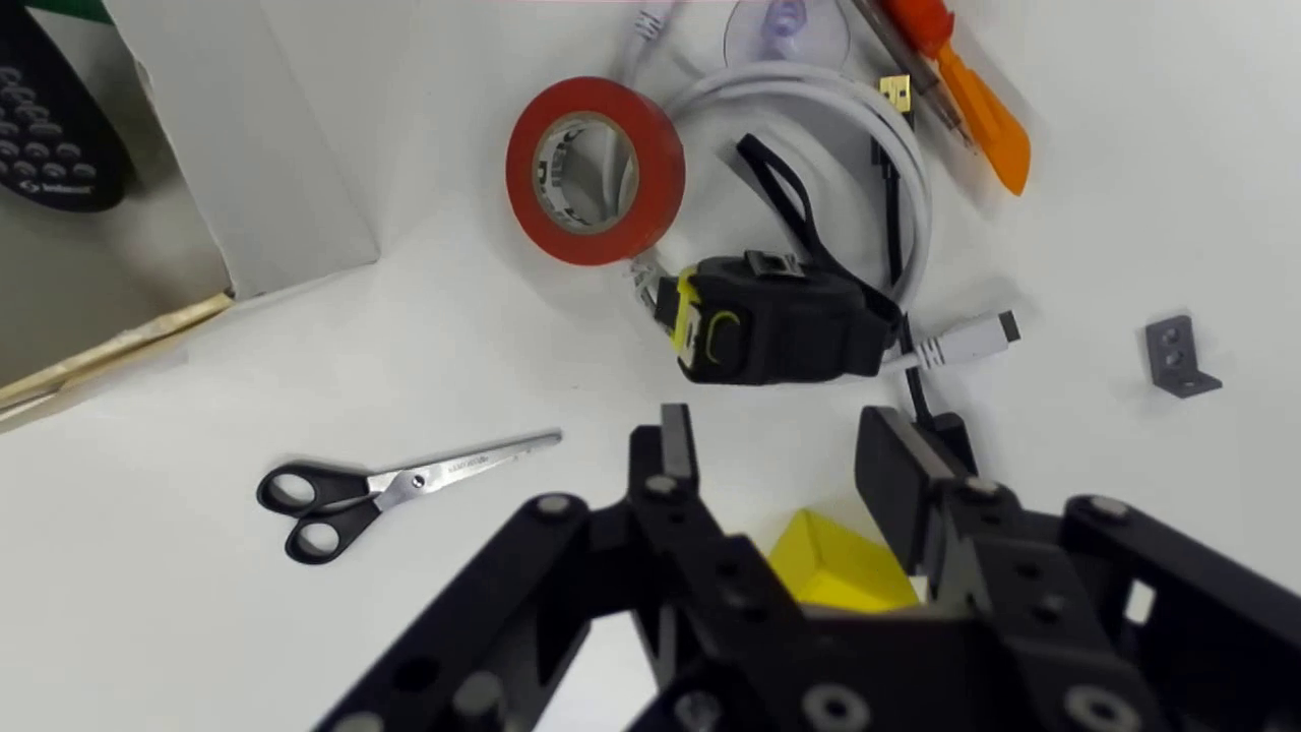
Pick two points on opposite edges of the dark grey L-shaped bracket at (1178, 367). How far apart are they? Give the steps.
Physical size ~ 3.3 cm
Opposite edges: (1157, 319), (1192, 396)
Size in the image = sqrt((1192 - 1157)**2 + (396 - 319)**2) = 85 px
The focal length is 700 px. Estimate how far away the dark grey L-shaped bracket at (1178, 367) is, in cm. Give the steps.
Depth = focal length * physical size / size in the image = 700 * 3.3 / 85 = 27.2 cm
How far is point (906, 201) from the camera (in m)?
0.273
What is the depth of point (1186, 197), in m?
0.265
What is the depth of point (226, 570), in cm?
34.8
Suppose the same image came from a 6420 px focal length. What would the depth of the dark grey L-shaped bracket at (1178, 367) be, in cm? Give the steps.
Depth = focal length * physical size / size in the image = 6420 * 3.3 / 85 = 249.2 cm
